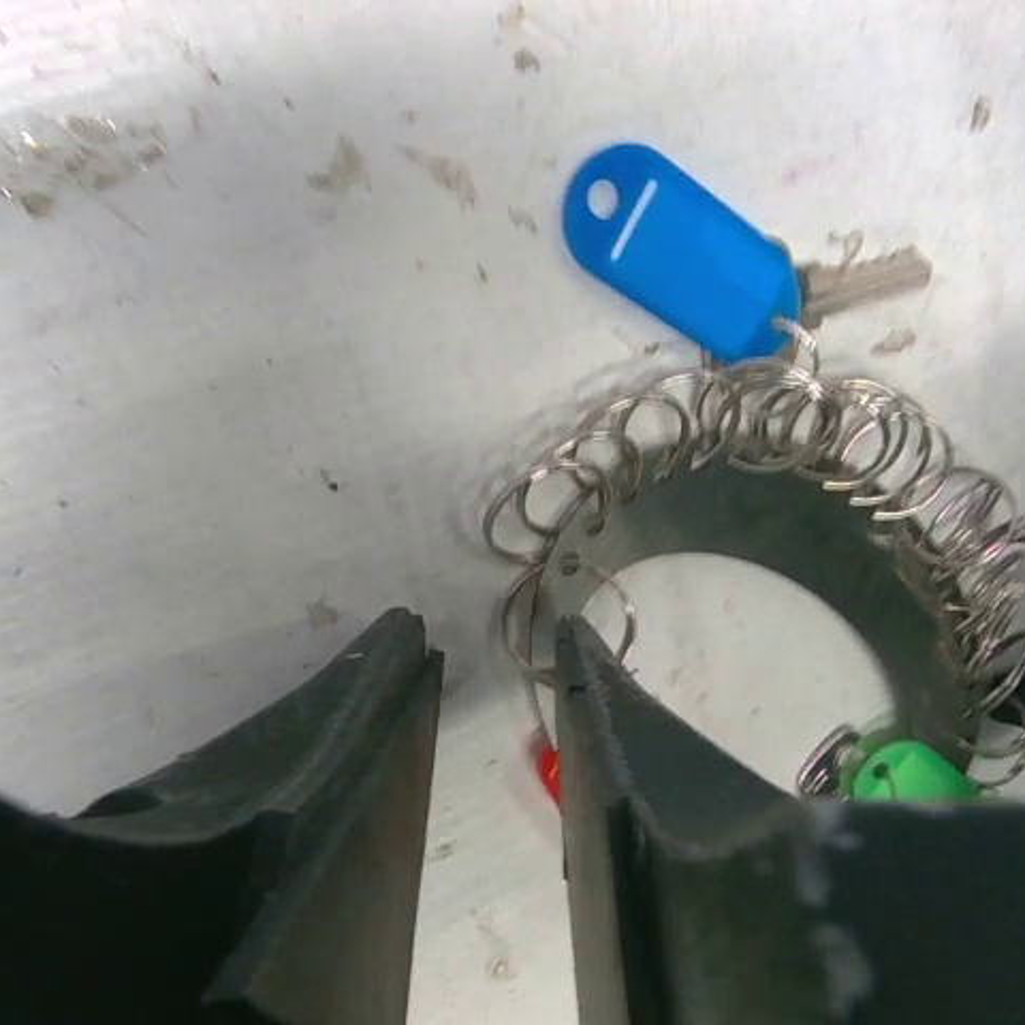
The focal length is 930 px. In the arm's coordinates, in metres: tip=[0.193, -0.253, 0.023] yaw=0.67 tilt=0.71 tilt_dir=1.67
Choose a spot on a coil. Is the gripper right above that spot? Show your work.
Coil: at (774, 417)
Spot straight below the gripper: (459, 600)
Error right in the picture ≈ 0.062 m
Error up in the picture ≈ 0.029 m
Picture right, in the arm's axes = (cos(yaw), sin(yaw)) = (cos(0.67), sin(0.67)) = (0.784, 0.621)
Picture up, in the arm's axes = (-sin(yaw), cos(yaw)) = (-0.621, 0.784)
Move = error right * picture right + error up * picture up = 0.062 * (0.784, 0.621) + 0.029 * (-0.621, 0.784) = (0.031, 0.061) m
New position = tip + move = (0.193, -0.253) + (0.031, 0.061) = (0.224, -0.192) m
Distance to move = sqrt(0.031^2 + 0.061^2) = 0.068 m
Lined up (within 0.02 m)? 0.068 >= 0.02, so no
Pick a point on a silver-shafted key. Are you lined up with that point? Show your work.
Silver-shafted key: at (842, 287)
Spot straight below the gripper: (459, 600)
Error right in the picture ≈ 0.077 m
Error up in the picture ≈ 0.052 m
Picture right, in the arm's axes = (cos(yaw), sin(yaw)) = (cos(0.67), sin(0.67)) = (0.784, 0.621)
Picture up, in the arm's axes = (-sin(yaw), cos(yaw)) = (-0.621, 0.784)
Move = error right * picture right + error up * picture up = 0.077 * (0.784, 0.621) + 0.052 * (-0.621, 0.784) = (0.028, 0.089) m
New position = tip + move = (0.193, -0.253) + (0.028, 0.089) = (0.221, -0.164) m
Distance to move = sqrt(0.028^2 + 0.089^2) = 0.093 m
Lined up (within 0.02 m)? 0.093 >= 0.02, so no
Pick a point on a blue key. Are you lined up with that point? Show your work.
Blue key: at (660, 240)
Spot straight below the gripper: (459, 600)
Error right in the picture ≈ 0.034 m
Error up in the picture ≈ 0.060 m
Picture right, in the arm's axes = (cos(yaw), sin(yaw)) = (cos(0.67), sin(0.67)) = (0.784, 0.621)
Picture up, in the arm's axes = (-sin(yaw), cos(yaw)) = (-0.621, 0.784)
Move = error right * picture right + error up * picture up = 0.034 * (0.784, 0.621) + 0.060 * (-0.621, 0.784) = (-0.011, 0.068) m
New position = tip + move = (0.193, -0.253) + (-0.011, 0.068) = (0.182, -0.185) m
Distance to move = sqrt((-0.011)^2 + 0.068^2) = 0.069 m
Lined up (within 0.02 m)? 0.069 >= 0.02, so no
